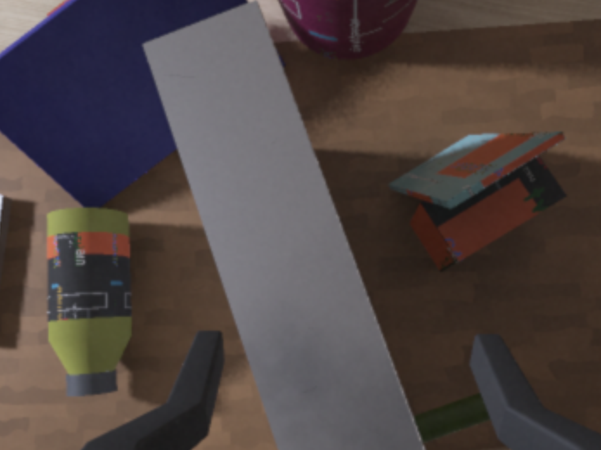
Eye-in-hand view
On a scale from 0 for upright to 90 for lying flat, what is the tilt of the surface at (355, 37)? 4°
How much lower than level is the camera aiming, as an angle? 78°
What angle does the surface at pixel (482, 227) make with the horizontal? 0°
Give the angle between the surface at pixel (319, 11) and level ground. 88°
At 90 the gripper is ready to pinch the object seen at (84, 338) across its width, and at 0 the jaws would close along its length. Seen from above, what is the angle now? 85°
